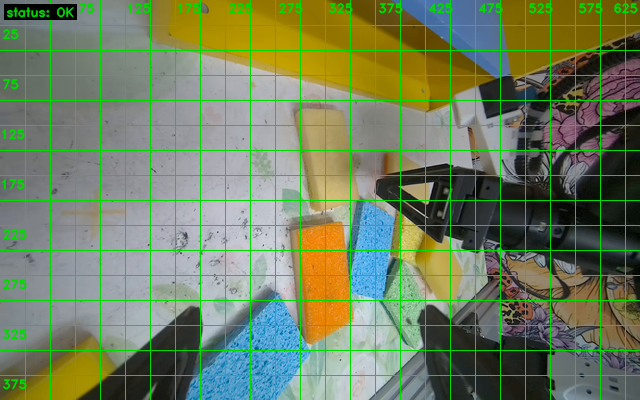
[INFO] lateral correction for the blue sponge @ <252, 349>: left
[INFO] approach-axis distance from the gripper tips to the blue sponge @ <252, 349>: 2.5 inches
